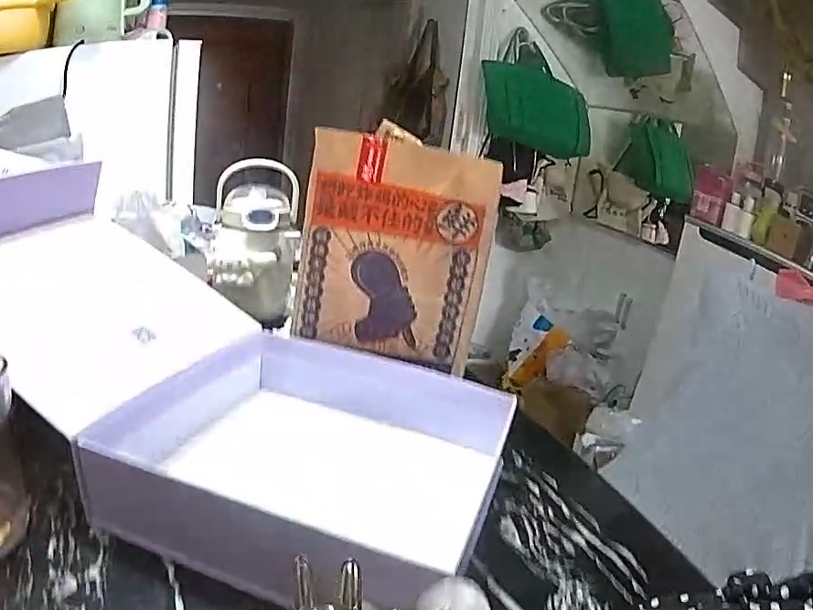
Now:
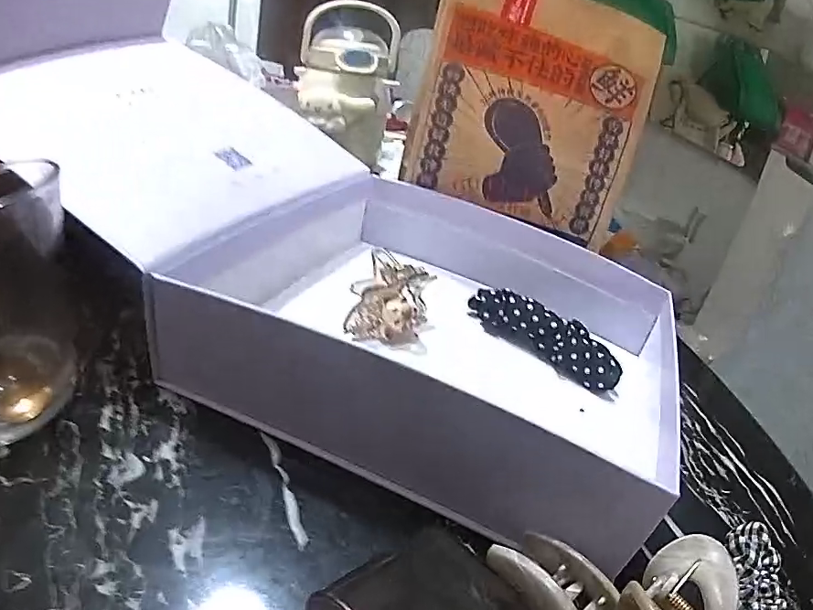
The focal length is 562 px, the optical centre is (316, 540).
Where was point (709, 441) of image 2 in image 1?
[560, 522]
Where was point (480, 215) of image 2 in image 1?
[351, 358]
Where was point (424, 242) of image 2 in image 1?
[310, 385]
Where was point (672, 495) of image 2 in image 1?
[449, 572]
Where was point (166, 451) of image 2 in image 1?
[93, 572]
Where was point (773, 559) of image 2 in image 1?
out of view
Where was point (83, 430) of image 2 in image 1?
[34, 557]
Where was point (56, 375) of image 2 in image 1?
[14, 515]
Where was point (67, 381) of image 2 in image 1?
[22, 520]
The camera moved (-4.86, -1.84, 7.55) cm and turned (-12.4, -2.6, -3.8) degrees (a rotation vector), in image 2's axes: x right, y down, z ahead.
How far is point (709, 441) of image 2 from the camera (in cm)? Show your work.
Match in image 1: (560, 522)
Lens distortion: too large to triangulate
Depth by eye ≈ 28.4 cm
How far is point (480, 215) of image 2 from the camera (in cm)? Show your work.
Match in image 1: (351, 358)
Lens distortion: too large to triangulate
Depth by eye ≈ 31.6 cm
